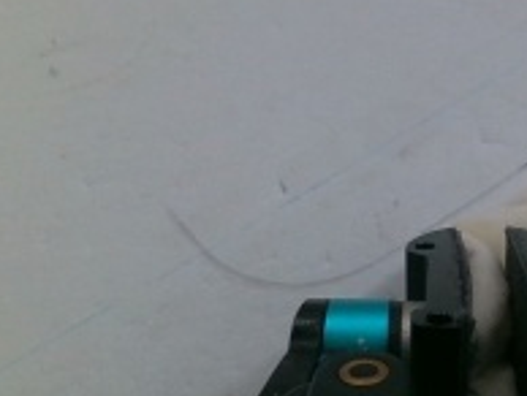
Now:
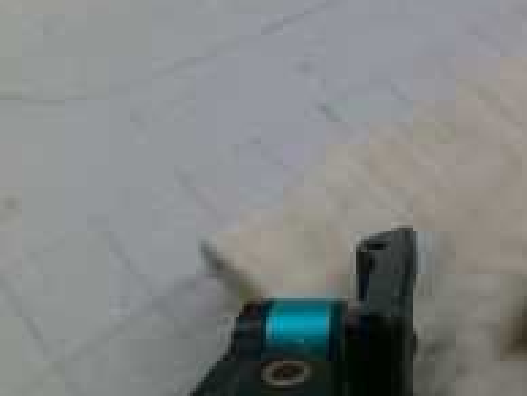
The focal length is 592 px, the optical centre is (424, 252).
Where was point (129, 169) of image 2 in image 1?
hidden
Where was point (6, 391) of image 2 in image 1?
out of view
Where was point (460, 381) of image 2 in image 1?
moved
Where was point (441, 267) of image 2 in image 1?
out of view
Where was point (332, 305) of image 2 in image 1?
on the gripper
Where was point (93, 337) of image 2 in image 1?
out of view
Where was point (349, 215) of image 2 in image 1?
out of view
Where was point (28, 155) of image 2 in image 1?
hidden
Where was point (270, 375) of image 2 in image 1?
on the gripper
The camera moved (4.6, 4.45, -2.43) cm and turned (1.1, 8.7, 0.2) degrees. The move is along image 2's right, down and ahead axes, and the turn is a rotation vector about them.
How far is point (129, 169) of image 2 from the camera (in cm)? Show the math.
Same point in image 1: hidden, so can't triangulate
Estimated depth ≈ 13.1 cm
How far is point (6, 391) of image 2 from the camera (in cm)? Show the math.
Same point in image 1: out of view, so can't triangulate
Estimated depth ≈ 10.1 cm
